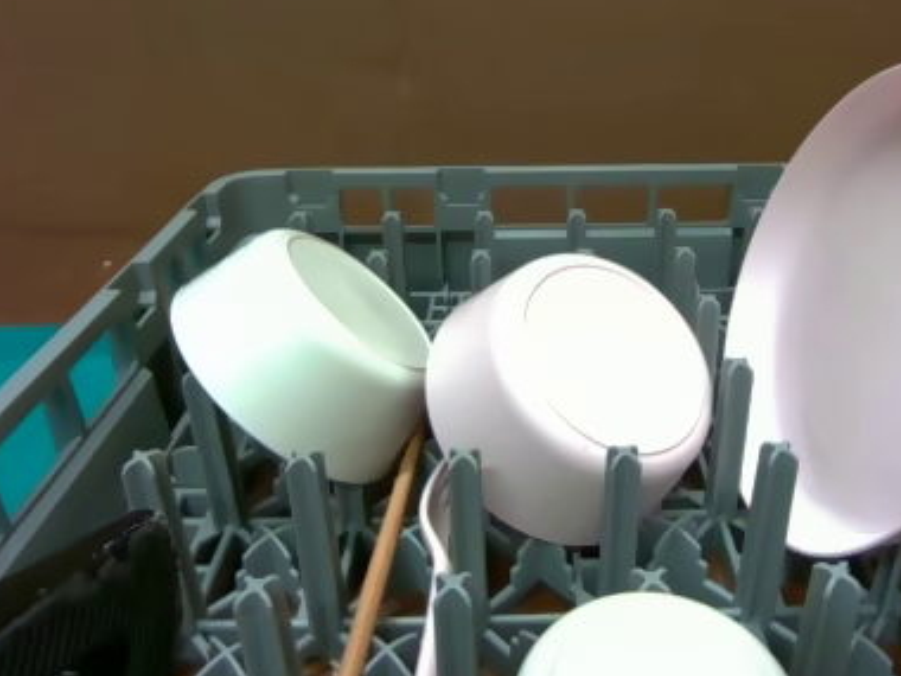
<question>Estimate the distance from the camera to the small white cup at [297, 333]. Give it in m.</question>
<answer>About 0.285 m.</answer>
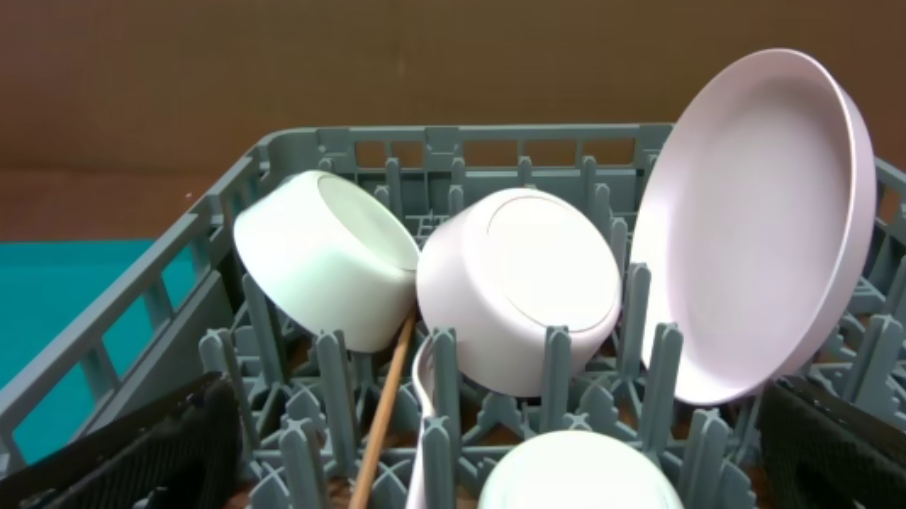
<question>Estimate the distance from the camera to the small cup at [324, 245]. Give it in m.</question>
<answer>About 0.285 m.</answer>
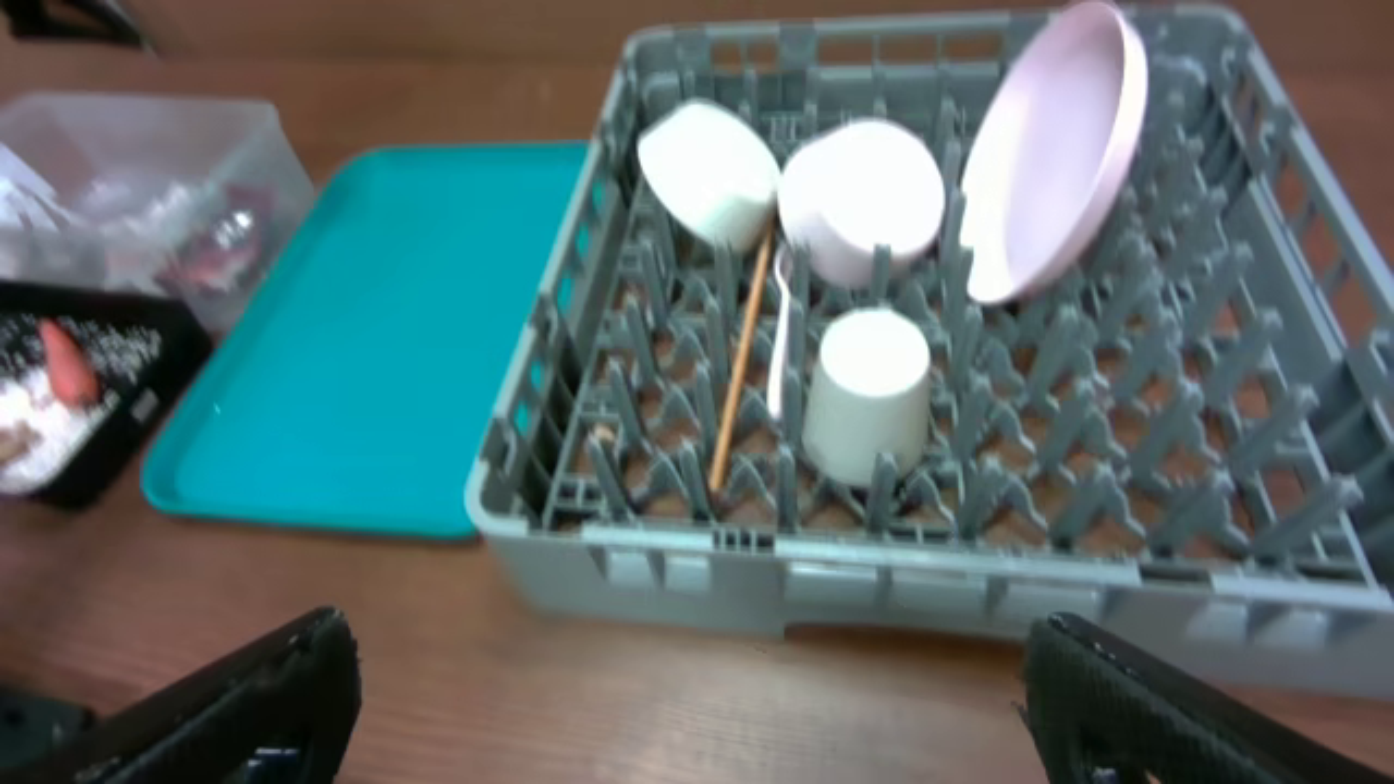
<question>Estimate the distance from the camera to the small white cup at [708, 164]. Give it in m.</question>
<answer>About 0.488 m.</answer>
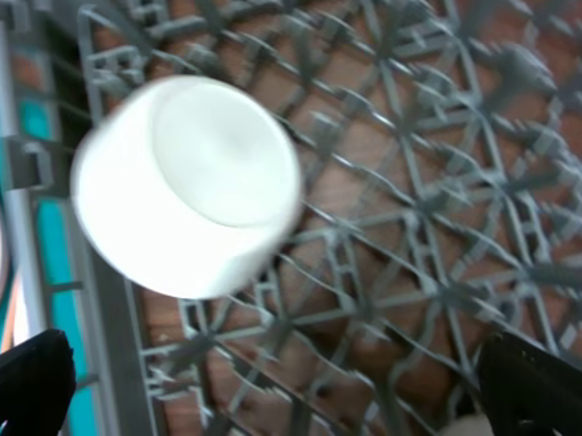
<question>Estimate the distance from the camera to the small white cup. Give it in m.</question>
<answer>About 0.189 m.</answer>
